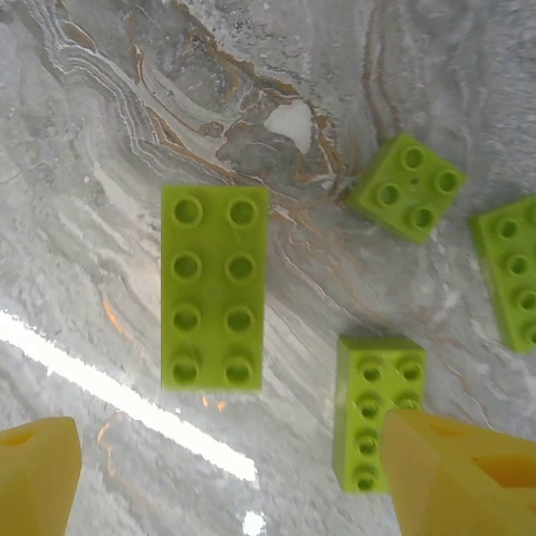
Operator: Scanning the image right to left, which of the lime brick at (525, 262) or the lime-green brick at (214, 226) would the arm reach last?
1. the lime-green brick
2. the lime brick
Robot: 1
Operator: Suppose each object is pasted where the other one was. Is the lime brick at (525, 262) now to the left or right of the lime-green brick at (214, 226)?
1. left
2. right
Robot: 1
